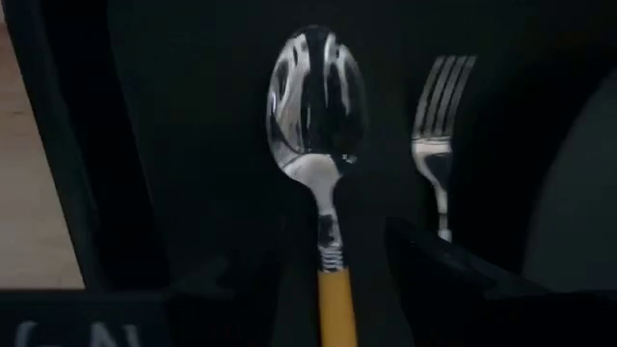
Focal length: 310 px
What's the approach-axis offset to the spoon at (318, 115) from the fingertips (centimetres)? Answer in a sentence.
To be level with the spoon at (318, 115), the gripper must still advance 3.9 centimetres.
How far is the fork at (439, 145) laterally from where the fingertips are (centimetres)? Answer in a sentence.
The arm's lateral step to align the jaws with the fork at (439, 145) is 5.3 centimetres to the right.
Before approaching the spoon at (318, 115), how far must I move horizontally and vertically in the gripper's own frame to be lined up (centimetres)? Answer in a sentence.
In the tool frame, pointing the fingers straight at the spoon at (318, 115) calls for a shift of 0.7 centimetres to the left and 3.4 centimetres up.
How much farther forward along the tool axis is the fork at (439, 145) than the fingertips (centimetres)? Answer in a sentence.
The approach-axis offset between the TCP and the fork at (439, 145) is 5.3 centimetres.
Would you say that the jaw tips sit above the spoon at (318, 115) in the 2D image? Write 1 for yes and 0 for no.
0.
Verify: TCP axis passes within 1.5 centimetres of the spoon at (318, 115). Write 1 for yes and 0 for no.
0
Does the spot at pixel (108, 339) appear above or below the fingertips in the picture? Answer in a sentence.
The spot at pixel (108, 339) appears below the fingertips in the picture.
